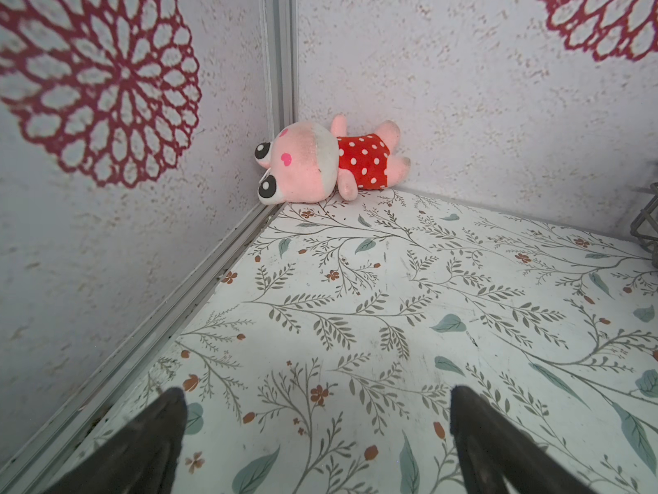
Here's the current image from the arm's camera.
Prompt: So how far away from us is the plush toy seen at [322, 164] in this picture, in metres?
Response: 0.342 metres

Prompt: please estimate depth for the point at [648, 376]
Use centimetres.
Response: 22.7 centimetres

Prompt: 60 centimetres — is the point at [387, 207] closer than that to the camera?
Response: yes

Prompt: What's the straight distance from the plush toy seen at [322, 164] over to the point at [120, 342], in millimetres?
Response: 281 millimetres

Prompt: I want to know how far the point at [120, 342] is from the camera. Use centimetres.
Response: 27.2 centimetres

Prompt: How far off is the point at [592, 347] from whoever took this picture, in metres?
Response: 0.243 metres

